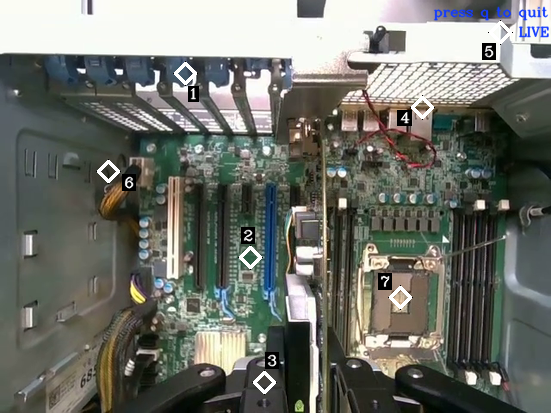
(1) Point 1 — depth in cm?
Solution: It's about 17.3 centimetres away.
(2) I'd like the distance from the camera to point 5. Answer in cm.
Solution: Somewhere near 14.2 centimetres.
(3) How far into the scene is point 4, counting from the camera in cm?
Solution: I'd estimate 26.2 centimetres.
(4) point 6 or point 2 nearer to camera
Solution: That would be point 6.
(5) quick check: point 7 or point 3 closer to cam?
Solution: Point 3, I think.
